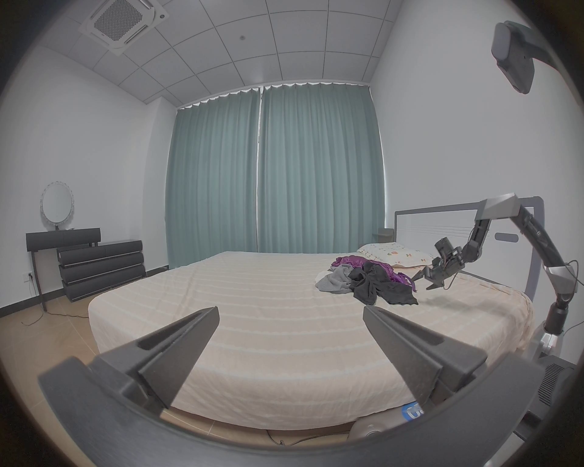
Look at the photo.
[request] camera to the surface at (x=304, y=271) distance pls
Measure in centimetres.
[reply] 104.2 centimetres
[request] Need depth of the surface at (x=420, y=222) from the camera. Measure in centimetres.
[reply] 114.1 centimetres
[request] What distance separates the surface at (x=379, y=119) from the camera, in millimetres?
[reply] 1708 millimetres
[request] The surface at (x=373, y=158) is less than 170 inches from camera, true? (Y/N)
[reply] Y
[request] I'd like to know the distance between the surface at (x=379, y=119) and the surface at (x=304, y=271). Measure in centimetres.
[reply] 225.0 centimetres
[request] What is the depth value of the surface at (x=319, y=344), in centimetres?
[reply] 37.6 centimetres
